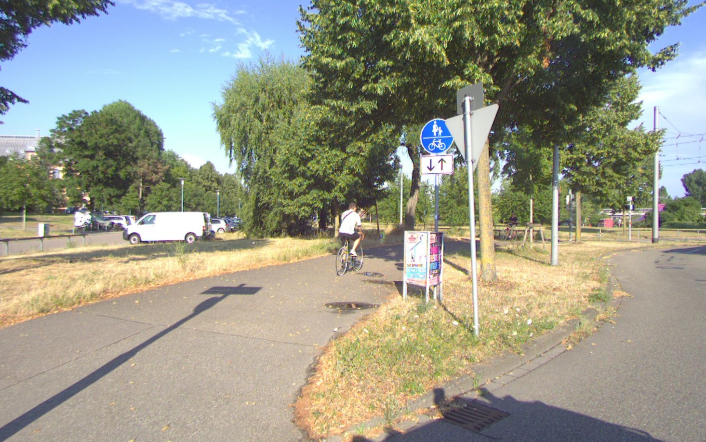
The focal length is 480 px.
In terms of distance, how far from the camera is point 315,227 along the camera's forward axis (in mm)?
40305

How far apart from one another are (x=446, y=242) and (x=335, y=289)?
17.4 metres

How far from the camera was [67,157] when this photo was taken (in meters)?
63.7

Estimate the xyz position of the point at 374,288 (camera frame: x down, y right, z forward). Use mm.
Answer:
(1328, 413, 9807)

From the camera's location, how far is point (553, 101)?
1213 cm

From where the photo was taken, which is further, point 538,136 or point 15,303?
point 538,136

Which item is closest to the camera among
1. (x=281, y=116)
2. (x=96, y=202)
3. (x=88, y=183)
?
(x=281, y=116)

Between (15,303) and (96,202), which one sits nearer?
(15,303)

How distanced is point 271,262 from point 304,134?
372 inches

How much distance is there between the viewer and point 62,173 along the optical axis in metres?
65.4

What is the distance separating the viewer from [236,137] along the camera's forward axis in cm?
2533

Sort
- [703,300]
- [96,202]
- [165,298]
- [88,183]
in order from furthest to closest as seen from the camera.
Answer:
1. [88,183]
2. [96,202]
3. [703,300]
4. [165,298]

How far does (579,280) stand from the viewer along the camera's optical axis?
1117cm

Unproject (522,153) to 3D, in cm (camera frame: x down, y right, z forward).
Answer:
(-251, 649, 1888)

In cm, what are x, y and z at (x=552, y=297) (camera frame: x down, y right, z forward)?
(130, 349, 865)

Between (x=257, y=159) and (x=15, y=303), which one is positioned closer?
(x=15, y=303)

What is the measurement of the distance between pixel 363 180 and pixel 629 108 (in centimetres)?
1494

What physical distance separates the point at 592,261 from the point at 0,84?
52.0 ft

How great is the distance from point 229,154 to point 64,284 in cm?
1997

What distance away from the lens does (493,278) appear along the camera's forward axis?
10611 millimetres

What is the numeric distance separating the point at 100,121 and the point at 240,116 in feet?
171

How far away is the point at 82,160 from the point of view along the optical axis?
64.2 m

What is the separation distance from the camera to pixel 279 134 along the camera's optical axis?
942 inches
